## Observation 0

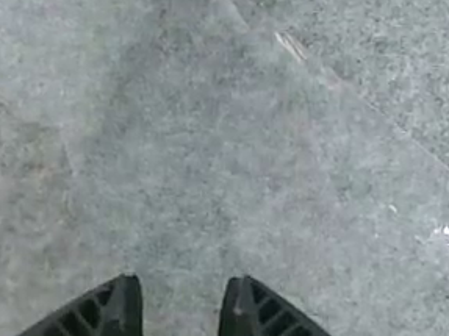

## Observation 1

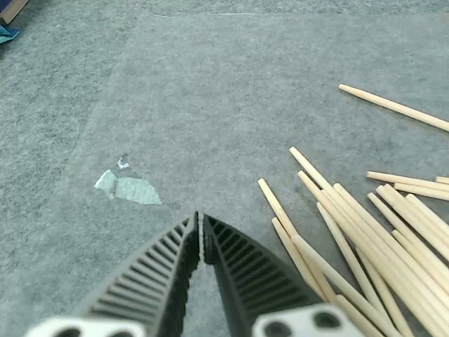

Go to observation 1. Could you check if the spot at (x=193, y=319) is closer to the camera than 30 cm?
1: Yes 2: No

1: Yes

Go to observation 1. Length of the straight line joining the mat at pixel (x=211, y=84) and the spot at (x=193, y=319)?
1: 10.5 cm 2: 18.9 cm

2: 18.9 cm

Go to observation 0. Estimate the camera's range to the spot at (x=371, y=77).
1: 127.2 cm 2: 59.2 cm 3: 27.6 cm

3: 27.6 cm

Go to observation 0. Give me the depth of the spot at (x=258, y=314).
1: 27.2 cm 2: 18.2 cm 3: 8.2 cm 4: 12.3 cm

4: 12.3 cm

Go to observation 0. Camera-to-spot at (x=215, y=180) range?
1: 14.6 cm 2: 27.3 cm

2: 27.3 cm

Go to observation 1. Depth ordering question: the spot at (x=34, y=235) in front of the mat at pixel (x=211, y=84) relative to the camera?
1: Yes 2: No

1: Yes

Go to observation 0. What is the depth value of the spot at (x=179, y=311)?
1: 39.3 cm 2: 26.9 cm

2: 26.9 cm

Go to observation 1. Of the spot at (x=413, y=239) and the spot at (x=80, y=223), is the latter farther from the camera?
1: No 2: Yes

2: Yes

